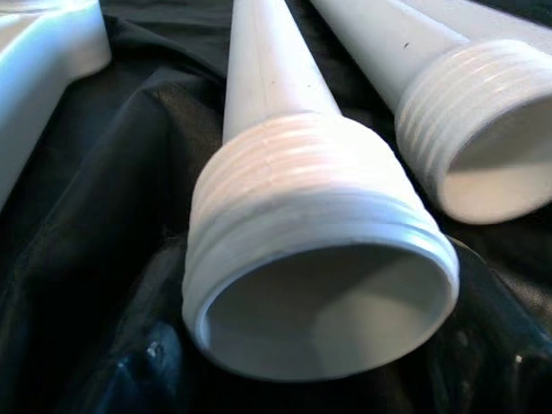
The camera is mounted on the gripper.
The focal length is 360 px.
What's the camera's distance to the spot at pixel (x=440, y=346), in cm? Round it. Looks like 6 cm.
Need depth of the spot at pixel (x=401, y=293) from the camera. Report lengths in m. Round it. Close to 0.07 m.
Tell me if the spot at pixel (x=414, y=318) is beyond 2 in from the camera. Yep.
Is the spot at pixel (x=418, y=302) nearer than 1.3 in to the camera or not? Nope.
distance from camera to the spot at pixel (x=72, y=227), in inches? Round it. Depth: 3 in.
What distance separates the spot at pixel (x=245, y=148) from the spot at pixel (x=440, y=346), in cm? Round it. Looks like 5 cm.
